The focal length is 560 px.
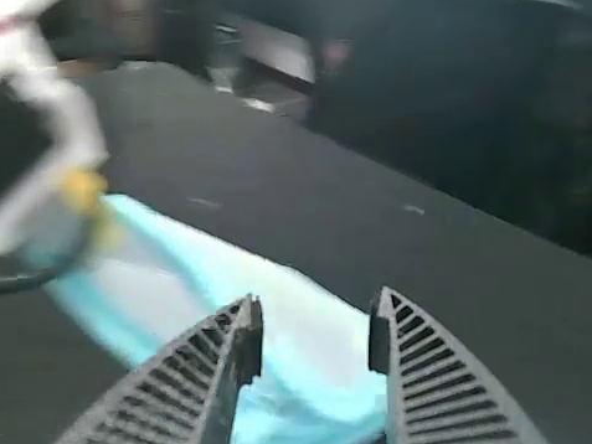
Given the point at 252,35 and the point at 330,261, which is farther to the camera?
the point at 252,35

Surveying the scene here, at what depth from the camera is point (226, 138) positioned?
1.818 ft

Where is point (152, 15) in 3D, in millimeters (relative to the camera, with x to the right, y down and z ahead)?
(-552, -793, 2160)

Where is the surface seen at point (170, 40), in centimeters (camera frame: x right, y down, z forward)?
(-48.6, -70.6, 218.2)

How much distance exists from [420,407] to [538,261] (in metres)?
0.374

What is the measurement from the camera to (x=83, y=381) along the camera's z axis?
30.4 cm

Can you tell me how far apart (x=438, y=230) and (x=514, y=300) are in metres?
0.087

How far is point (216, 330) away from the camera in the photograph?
0.118 metres

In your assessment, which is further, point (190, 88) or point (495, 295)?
point (190, 88)

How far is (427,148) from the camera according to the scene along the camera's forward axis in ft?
2.565

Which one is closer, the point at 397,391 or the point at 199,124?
the point at 397,391

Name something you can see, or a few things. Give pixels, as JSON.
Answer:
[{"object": "pouch", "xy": [278, 305]}]

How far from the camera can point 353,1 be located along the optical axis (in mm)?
757

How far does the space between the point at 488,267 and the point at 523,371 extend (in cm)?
9.8

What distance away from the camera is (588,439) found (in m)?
0.301

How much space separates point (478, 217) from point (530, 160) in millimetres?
333

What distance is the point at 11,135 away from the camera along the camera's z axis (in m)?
0.140

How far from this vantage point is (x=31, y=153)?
147 millimetres
